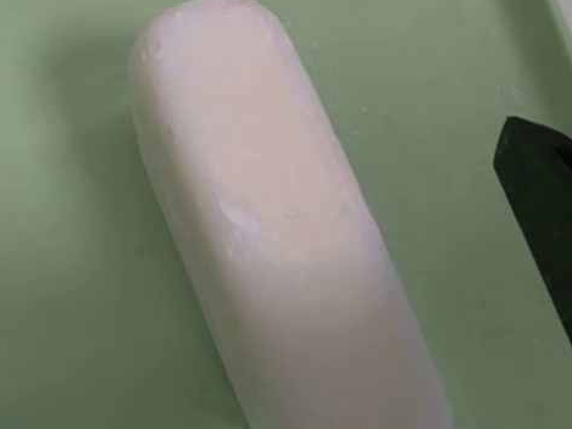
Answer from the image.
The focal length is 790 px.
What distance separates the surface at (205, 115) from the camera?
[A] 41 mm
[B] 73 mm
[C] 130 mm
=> C
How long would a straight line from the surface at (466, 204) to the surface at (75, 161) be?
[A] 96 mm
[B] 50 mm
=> A
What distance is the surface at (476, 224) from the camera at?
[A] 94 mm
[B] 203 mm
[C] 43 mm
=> B
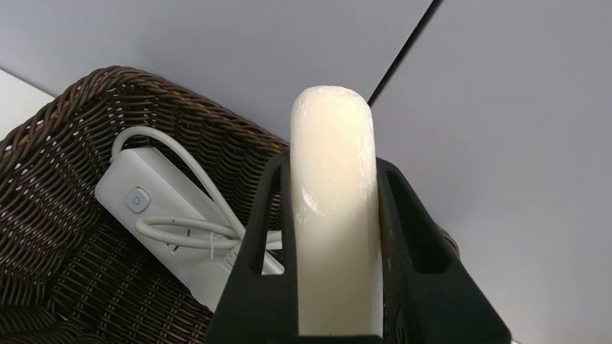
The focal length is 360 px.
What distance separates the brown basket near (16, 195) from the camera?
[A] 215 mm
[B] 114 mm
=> A
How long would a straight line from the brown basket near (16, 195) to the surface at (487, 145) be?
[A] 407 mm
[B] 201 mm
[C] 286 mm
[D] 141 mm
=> C
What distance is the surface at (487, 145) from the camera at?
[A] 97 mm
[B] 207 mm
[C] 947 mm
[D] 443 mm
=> B
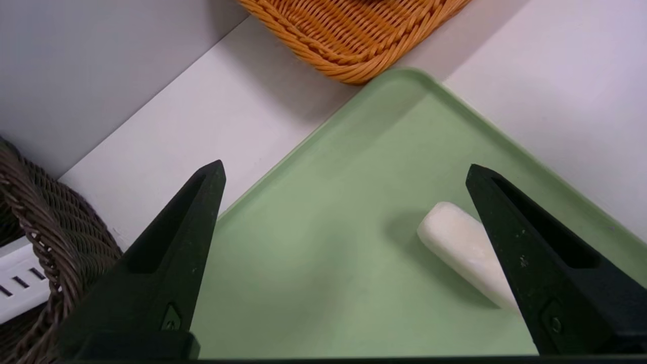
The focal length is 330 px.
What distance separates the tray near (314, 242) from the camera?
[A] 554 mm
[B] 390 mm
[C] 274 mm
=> C
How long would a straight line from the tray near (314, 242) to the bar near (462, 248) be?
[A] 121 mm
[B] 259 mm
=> A
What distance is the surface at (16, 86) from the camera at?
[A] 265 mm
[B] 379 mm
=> A
